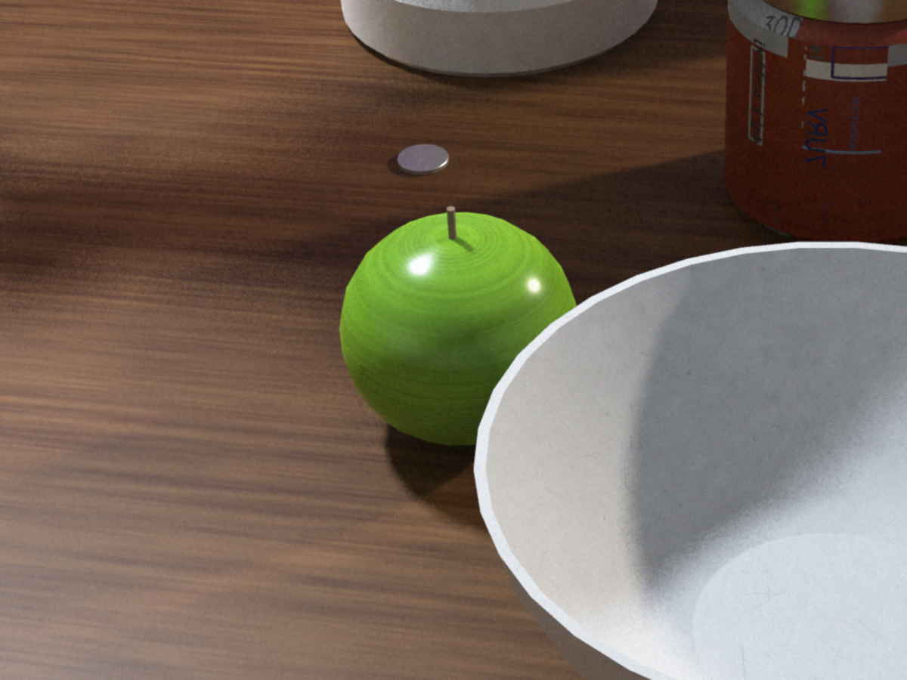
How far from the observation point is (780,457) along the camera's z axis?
2.035 ft

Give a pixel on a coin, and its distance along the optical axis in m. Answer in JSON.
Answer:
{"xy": [422, 159], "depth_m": 0.790}

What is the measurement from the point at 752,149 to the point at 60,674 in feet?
0.978

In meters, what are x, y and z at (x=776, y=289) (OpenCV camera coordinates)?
(0.095, -0.015, 0.619)

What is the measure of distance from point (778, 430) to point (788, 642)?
7.4 centimetres

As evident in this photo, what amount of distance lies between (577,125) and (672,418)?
220 millimetres

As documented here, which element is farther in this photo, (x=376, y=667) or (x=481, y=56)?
(x=481, y=56)

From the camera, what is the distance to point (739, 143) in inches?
28.75

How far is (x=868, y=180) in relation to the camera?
70.8cm

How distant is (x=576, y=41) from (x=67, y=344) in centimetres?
24.9

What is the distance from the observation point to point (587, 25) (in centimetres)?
83.4

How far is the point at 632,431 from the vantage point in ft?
1.997

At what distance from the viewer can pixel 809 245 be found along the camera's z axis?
61.5cm

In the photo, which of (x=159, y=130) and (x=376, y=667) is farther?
(x=159, y=130)

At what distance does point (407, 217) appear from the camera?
762 millimetres

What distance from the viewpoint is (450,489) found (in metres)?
0.639

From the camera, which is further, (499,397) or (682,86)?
(682,86)

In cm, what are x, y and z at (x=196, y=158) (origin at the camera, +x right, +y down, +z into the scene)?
(-9.8, -6.9, 80.4)
